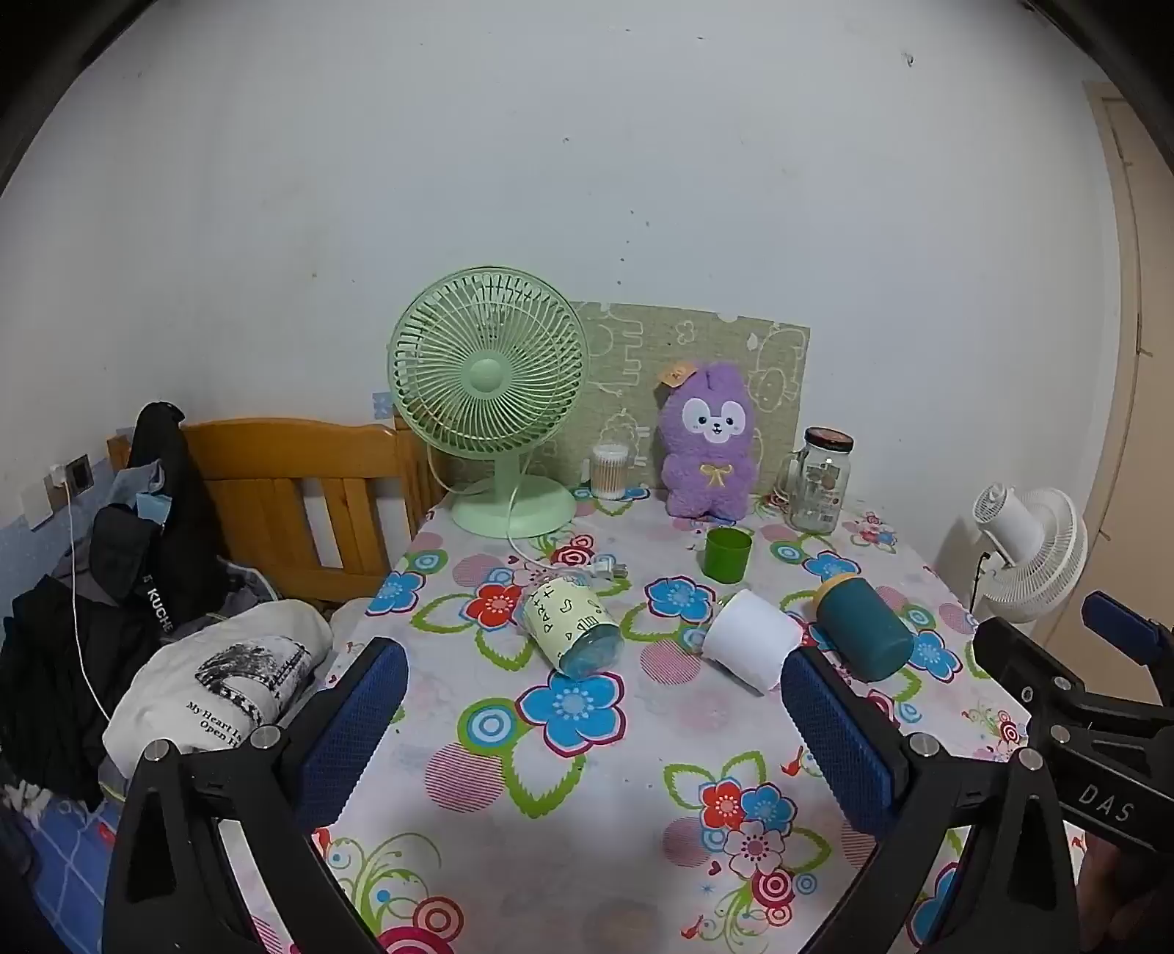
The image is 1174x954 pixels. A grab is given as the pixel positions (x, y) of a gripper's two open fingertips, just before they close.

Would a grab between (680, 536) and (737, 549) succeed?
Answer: No

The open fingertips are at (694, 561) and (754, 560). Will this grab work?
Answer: Yes

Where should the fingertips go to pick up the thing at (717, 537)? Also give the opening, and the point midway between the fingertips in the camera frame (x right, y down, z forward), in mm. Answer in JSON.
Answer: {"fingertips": [[694, 555], [755, 567]], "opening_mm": 72, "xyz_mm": [153, 56, 499]}

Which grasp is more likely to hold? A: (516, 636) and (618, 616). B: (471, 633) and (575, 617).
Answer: A

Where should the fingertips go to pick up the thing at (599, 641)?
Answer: [[514, 623], [624, 625]]

